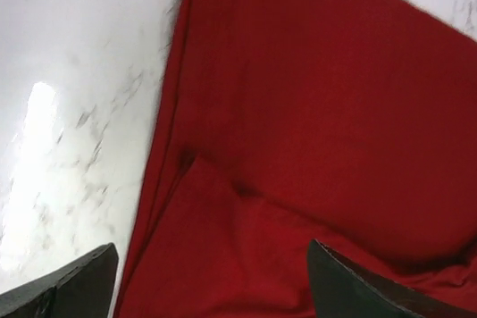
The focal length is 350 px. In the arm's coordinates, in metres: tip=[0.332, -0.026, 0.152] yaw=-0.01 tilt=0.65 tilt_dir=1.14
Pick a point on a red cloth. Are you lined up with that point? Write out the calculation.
Red cloth: at (329, 117)
Going straight down, the gripper lands at: (159, 182)
Error right in the picture ≈ 0.152 m
Error up in the picture ≈ 0.049 m
Picture right, in the arm's axes = (cos(yaw), sin(yaw)) = (cos(-0.01), sin(-0.01)) = (1.000, -0.010)
Picture up, in the arm's axes = (-sin(yaw), cos(yaw)) = (0.010, 1.000)
Move = error right · picture right + error up · picture up = 0.152 · (1.000, -0.010) + 0.049 · (0.010, 1.000) = (0.152, 0.047) m
Target = tip + move = (0.332, -0.026) + (0.152, 0.047) = (0.484, 0.021) m
Length of the move = √(0.152² + 0.047²) = 0.159 m
Lined up (within 0.02 m)? 0.159 ≥ 0.02, so no
